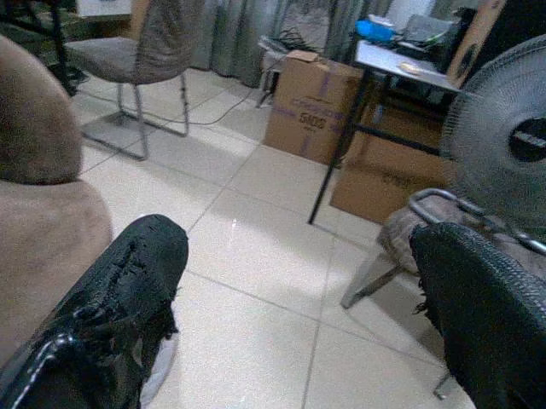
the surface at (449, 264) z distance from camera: 8.3 cm.
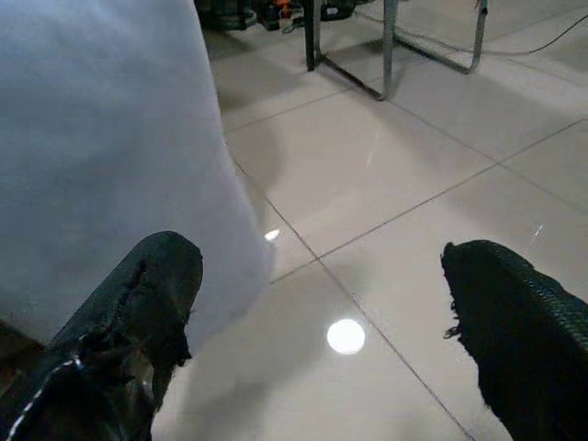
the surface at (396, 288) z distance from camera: 69.5 cm.
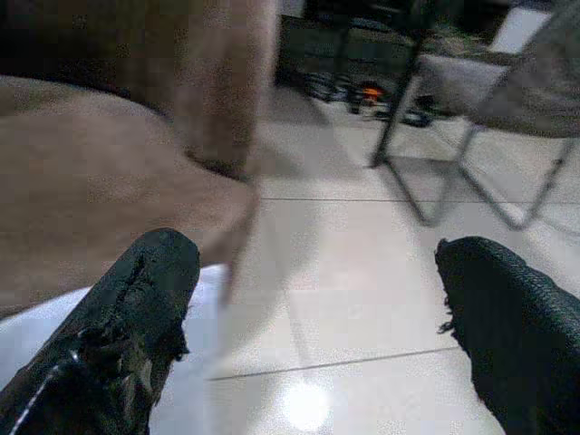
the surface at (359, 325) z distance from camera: 84.4 cm.
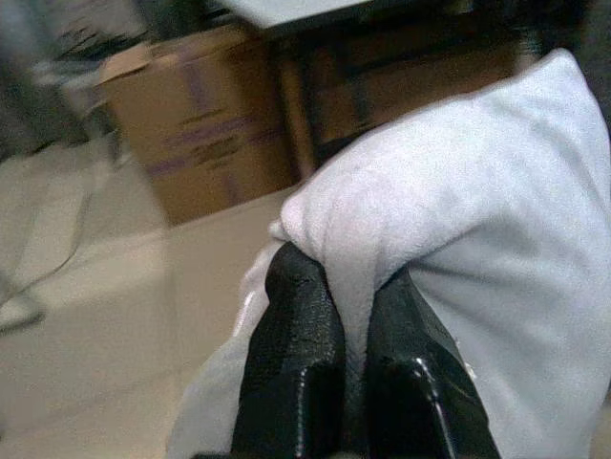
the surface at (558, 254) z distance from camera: 11.5 cm.
